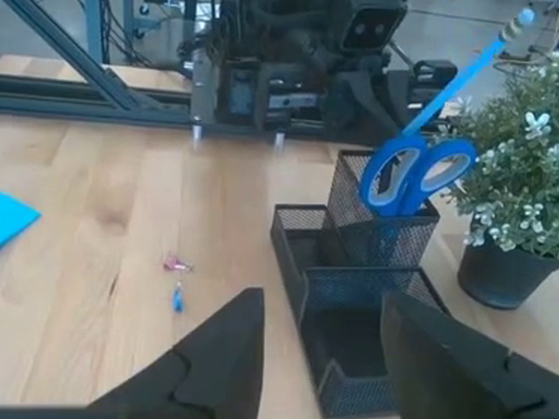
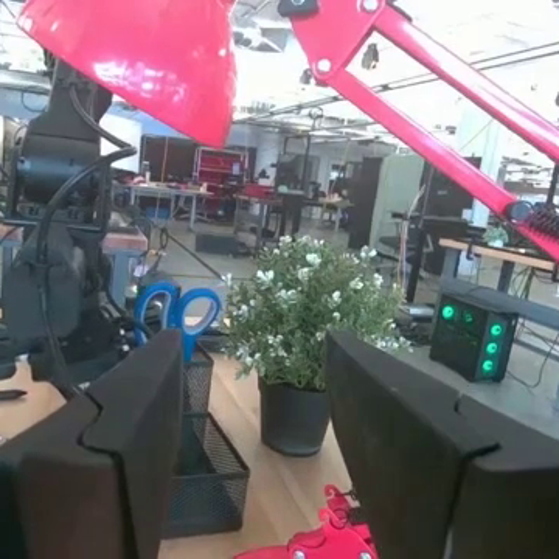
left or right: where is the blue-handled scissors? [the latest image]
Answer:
Left
